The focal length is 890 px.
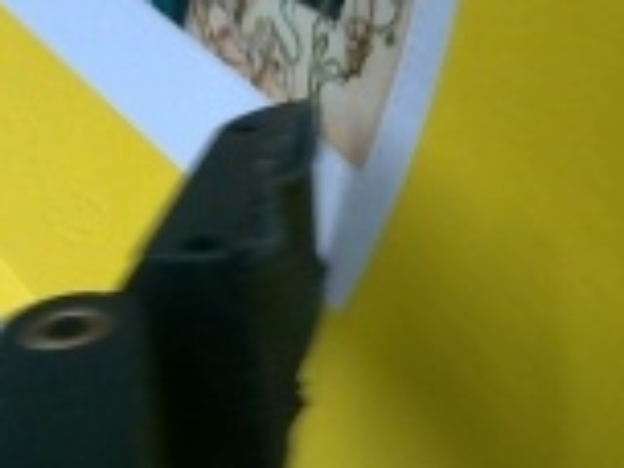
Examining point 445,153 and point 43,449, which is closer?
point 43,449

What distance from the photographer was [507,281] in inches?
3.39

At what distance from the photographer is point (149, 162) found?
0.13 m

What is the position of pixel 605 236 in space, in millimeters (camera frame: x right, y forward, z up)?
(27, 78, 0)

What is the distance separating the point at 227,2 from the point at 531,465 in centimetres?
6.9

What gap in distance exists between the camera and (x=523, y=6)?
82 mm

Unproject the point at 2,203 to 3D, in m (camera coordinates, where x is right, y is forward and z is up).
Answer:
(-0.048, 0.151, 0.005)

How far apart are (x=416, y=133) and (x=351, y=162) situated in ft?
0.03

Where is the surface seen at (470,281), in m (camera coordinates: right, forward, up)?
(0.016, 0.089, -0.005)

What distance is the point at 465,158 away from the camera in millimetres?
88

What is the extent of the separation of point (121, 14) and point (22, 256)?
0.04 metres

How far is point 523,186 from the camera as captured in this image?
0.275 feet

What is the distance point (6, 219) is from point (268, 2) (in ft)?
0.21

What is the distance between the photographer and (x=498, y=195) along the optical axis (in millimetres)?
86

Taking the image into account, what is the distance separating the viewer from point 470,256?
0.292 ft

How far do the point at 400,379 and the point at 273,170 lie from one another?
0.087 ft

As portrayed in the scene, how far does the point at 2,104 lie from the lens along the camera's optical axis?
0.508 feet

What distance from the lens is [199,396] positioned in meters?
0.08

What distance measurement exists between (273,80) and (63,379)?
5.6 centimetres
